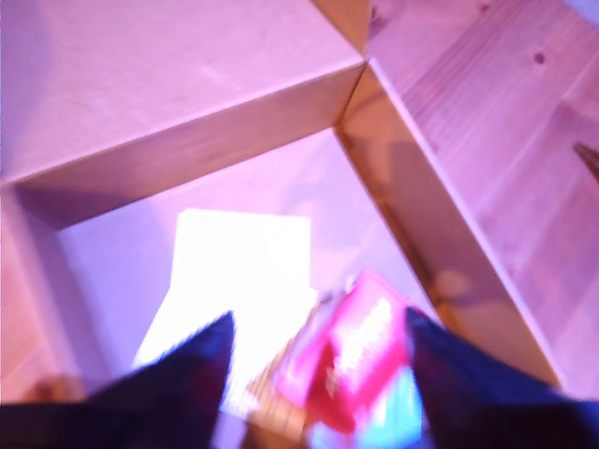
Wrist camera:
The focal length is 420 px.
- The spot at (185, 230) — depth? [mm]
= 294
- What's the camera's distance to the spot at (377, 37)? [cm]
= 37.2
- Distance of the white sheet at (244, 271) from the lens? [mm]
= 289
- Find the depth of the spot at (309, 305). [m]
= 0.284
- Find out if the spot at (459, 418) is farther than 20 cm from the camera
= No
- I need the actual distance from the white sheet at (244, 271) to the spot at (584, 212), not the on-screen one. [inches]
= 10.6
